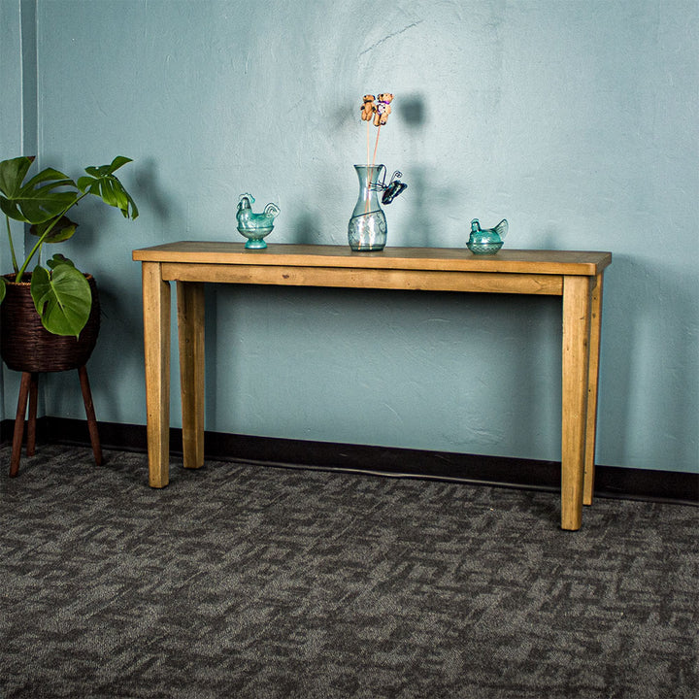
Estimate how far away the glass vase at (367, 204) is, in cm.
301.4
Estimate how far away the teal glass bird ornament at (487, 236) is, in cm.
289.5
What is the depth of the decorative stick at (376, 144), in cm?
323.2
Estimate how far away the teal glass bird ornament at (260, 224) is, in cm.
308.8
